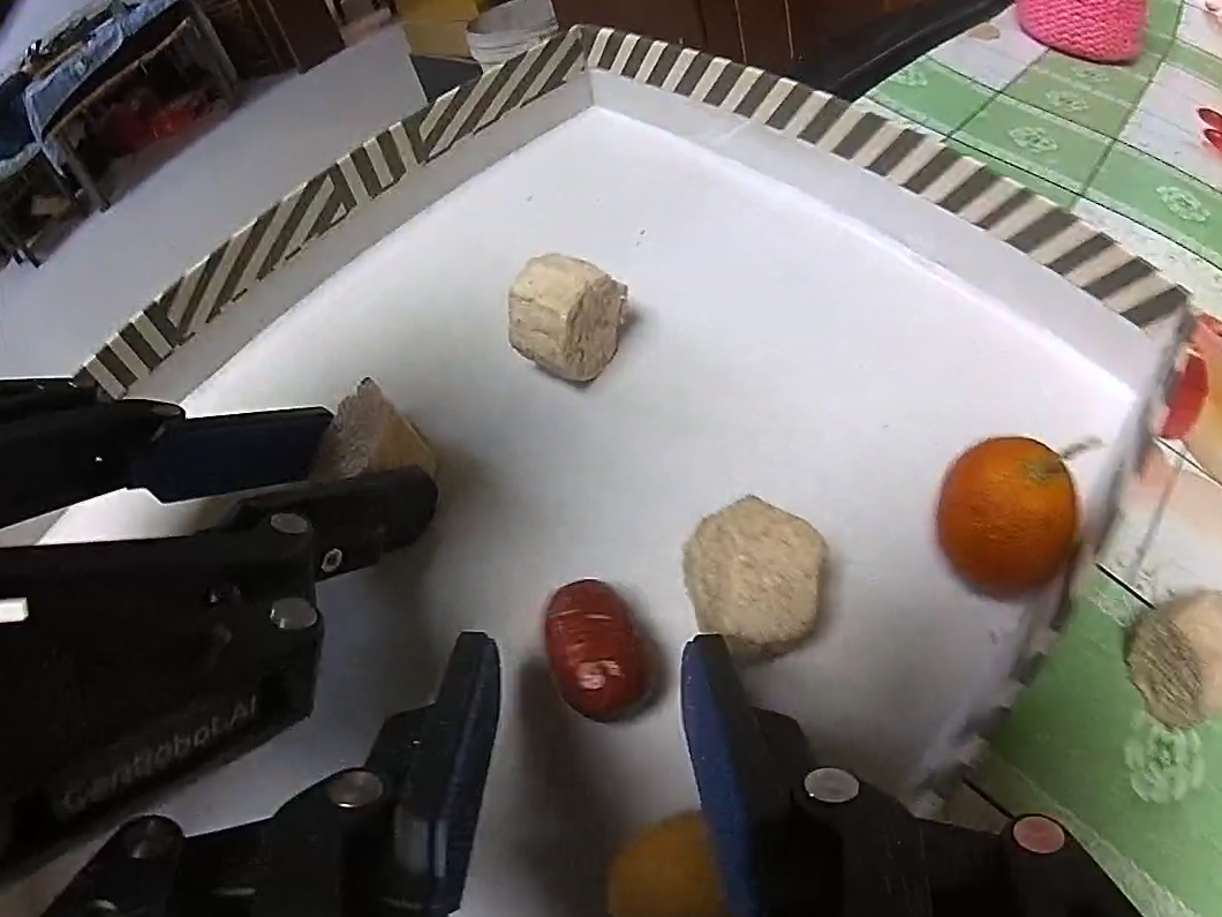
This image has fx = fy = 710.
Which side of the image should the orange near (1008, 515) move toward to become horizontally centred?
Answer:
left
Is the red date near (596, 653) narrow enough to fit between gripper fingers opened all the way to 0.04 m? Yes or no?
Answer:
yes
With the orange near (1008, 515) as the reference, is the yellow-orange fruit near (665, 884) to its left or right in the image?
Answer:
left
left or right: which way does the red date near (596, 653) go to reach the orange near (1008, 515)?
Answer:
right
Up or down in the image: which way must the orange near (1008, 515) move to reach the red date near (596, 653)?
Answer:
down
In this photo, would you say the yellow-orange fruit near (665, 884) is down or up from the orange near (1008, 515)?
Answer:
down
